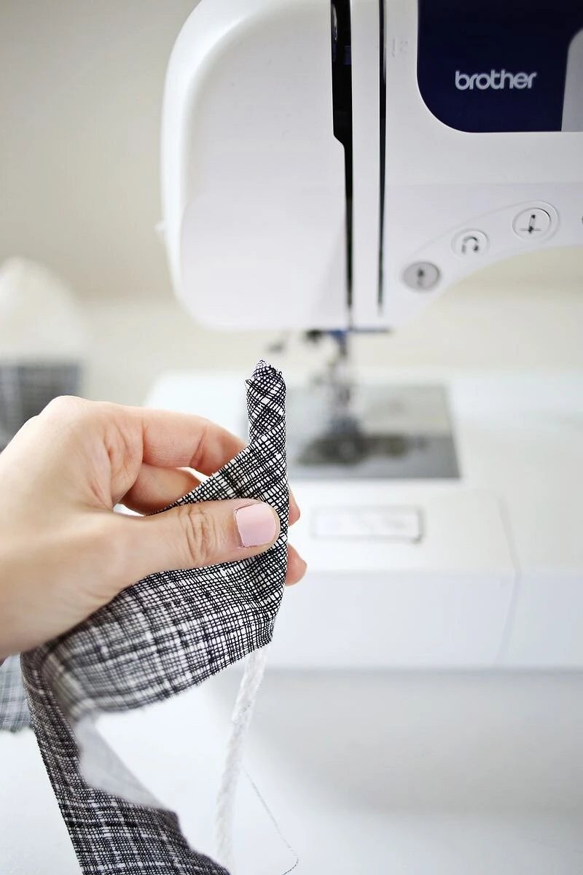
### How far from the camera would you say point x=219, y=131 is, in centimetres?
About 67.9 cm from the camera.

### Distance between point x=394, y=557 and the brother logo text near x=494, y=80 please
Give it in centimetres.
That's roughly 28.1 cm.

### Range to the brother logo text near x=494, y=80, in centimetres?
Approximately 66.8 cm.

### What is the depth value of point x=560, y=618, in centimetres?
76.2 cm.

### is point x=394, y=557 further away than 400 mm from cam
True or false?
true

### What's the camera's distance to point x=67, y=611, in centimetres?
Estimated at 58.8 cm.

